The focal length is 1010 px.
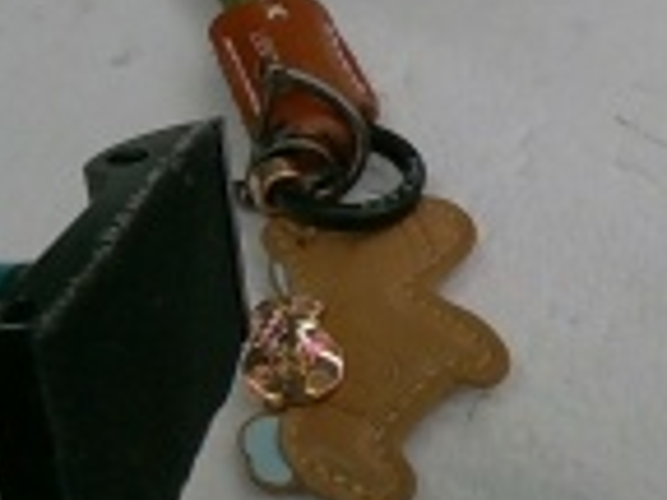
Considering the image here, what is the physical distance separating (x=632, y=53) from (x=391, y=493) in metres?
0.107

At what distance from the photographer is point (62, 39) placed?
8.33 inches

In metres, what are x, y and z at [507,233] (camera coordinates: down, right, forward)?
(-0.003, 0.031, 0.175)

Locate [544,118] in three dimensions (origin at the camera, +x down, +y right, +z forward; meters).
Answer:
(-0.026, 0.041, 0.191)

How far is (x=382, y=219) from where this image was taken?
6.72 inches

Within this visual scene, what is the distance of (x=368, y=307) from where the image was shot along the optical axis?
0.535 feet

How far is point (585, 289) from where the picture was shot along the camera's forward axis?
16.6cm

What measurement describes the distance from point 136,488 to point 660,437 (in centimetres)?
8.9

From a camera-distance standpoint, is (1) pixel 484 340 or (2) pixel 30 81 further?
(2) pixel 30 81

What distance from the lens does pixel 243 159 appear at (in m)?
0.190

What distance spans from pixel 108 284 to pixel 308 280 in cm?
8.3

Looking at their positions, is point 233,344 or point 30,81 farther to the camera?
point 30,81

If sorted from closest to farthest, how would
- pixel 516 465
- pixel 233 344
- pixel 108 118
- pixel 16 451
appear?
pixel 16 451 → pixel 233 344 → pixel 516 465 → pixel 108 118

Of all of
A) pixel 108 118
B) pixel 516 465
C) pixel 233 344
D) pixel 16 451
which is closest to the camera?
pixel 16 451

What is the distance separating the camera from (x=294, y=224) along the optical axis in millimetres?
173

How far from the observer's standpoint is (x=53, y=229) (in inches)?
7.07

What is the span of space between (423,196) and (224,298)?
0.225 ft

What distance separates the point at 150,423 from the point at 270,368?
0.066 meters

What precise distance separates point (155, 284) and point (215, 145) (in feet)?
0.077

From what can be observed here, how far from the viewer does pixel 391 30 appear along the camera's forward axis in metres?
0.209

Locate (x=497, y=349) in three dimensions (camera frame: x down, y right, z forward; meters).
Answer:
(0.016, 0.026, 0.158)

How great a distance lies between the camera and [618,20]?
0.207m

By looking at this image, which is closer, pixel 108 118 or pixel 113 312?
pixel 113 312
